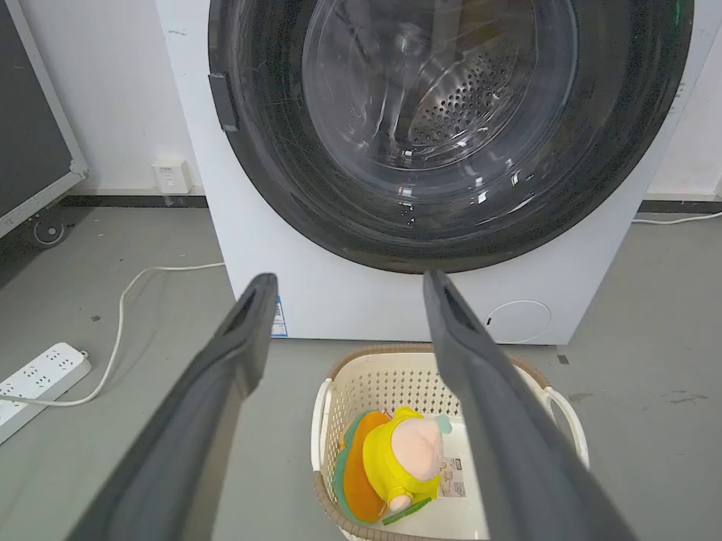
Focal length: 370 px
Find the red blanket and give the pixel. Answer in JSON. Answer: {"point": null}
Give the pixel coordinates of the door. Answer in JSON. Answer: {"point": [438, 98]}
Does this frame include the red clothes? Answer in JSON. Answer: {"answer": false}
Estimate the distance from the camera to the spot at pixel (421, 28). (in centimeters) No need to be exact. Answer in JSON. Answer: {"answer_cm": 40}
